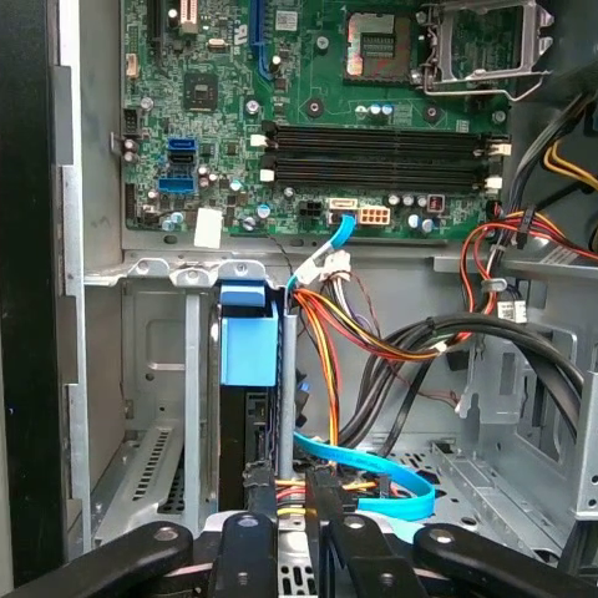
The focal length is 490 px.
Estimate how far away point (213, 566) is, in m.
0.099
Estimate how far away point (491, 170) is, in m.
0.300
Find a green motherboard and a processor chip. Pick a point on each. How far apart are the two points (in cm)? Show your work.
Green motherboard: at (234, 81), depth ~ 30.8 cm
Processor chip: at (378, 37), depth ~ 30.5 cm
Offset in the image plane ~ 9.3 cm
Depth offset = 30.8 - 30.5 = 0.3 cm
Distance = sqrt(offset in the image plane**2 + depth offset**2) = sqrt(9.3**2 + 0.3**2) = 9.3 cm
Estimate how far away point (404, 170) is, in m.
0.313
